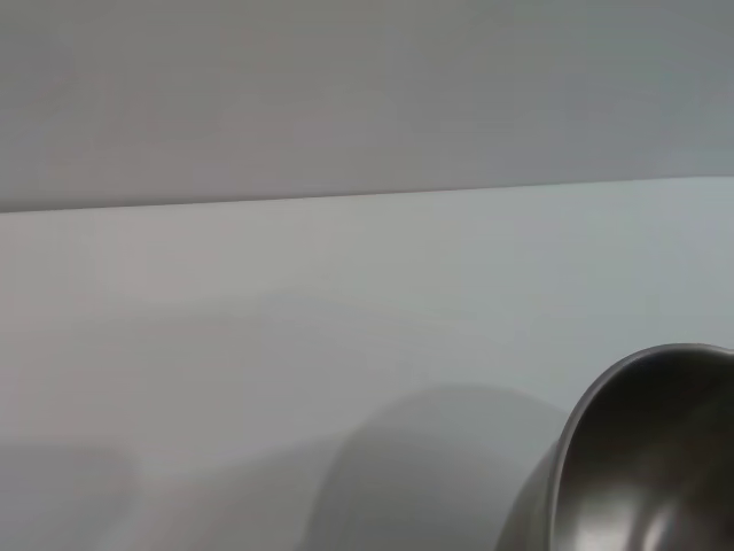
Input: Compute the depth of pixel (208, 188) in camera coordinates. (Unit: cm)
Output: 39 centimeters
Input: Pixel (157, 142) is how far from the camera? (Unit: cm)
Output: 35 centimeters
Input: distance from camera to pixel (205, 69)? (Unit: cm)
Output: 32 centimeters
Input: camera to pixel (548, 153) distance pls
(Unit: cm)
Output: 44 centimeters
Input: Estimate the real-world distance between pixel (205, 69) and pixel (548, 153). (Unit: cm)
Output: 22 centimeters
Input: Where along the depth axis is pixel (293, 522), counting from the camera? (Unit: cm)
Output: 29 centimeters
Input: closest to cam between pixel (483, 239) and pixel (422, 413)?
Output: pixel (422, 413)
